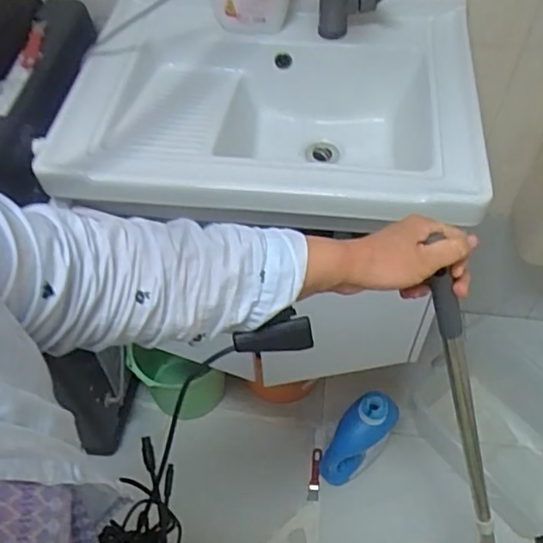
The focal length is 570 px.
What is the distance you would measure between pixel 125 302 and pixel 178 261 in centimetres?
5.0

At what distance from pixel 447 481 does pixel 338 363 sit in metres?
0.647

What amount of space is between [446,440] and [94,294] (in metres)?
1.302

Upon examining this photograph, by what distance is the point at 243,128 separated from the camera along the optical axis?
1.075 metres

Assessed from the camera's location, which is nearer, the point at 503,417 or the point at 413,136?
the point at 413,136

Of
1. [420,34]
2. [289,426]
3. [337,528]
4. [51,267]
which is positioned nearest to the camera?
[51,267]

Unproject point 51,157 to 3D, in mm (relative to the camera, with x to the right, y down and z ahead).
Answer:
(-308, -160, 805)

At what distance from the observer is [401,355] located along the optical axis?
1031 millimetres

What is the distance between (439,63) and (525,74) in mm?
190

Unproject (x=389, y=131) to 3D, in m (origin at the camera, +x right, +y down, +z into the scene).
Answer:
(0.213, -0.252, 1.034)

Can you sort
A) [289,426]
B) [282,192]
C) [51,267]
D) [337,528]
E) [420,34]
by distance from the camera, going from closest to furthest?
[51,267] < [282,192] < [420,34] < [337,528] < [289,426]

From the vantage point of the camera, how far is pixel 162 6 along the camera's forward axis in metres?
1.020

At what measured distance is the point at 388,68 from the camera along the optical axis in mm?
990

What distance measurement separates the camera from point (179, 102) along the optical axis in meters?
1.089

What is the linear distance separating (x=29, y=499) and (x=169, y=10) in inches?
36.32

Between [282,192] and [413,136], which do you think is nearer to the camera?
[282,192]

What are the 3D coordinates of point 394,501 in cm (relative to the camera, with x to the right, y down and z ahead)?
(31.1, 58.0, 144.7)

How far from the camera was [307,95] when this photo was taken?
1.032 meters

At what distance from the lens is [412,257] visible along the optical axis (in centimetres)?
49.8

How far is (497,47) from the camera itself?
1.024 meters

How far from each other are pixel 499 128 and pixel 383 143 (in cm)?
29.3

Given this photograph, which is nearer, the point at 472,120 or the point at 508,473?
the point at 472,120

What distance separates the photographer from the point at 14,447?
29.2 cm
